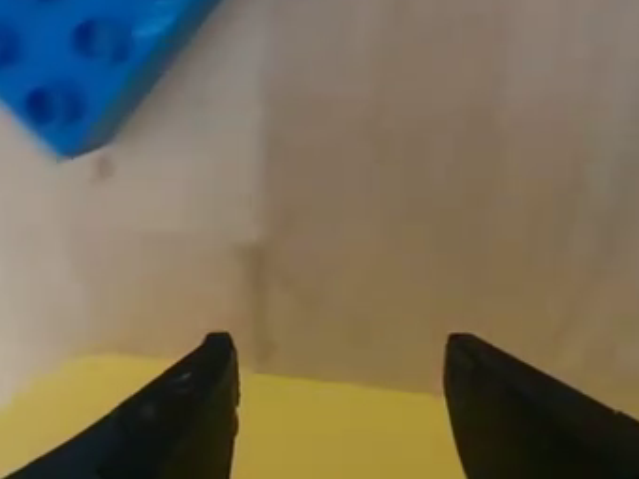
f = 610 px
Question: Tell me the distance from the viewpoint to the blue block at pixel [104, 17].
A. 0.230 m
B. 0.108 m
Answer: B

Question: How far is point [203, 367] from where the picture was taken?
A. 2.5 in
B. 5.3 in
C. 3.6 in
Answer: C

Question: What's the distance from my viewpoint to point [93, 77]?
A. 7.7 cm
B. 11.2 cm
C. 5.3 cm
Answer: B

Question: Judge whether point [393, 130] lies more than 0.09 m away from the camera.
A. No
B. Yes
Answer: B

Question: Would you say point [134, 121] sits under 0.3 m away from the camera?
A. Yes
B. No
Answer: A

